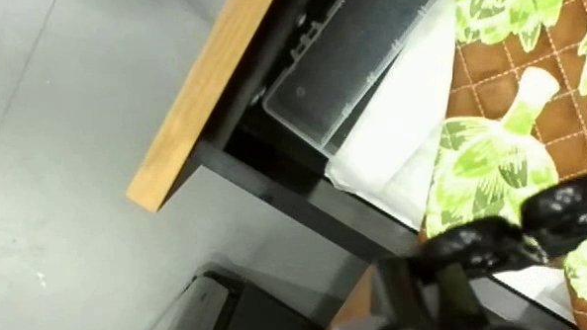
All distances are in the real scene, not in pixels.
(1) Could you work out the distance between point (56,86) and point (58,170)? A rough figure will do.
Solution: I'd say 14 cm.
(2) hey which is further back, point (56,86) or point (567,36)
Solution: Point (56,86) sits farther back.
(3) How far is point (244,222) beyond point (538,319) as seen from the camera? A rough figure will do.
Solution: Looks like 81 cm.
